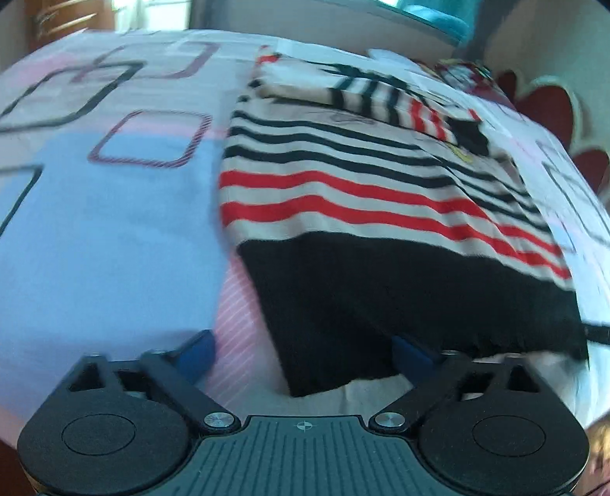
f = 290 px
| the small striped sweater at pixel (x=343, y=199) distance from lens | 232 millimetres |
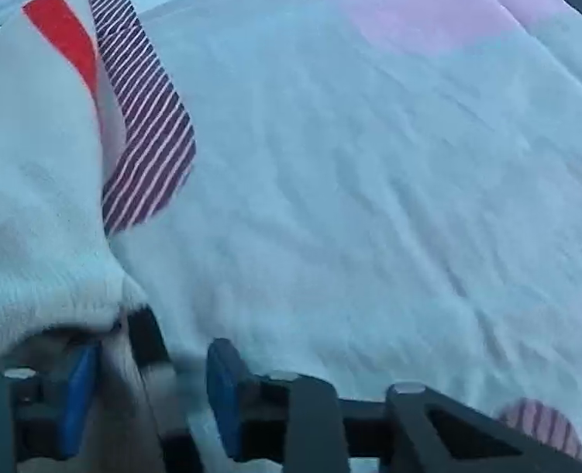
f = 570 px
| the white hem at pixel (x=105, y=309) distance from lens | 150 millimetres |
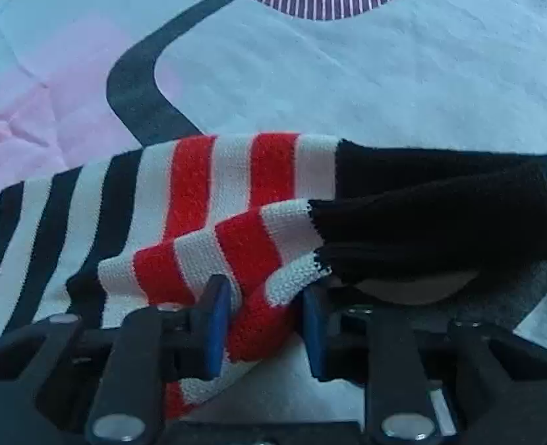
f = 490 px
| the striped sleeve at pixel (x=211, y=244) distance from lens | 166 millimetres |
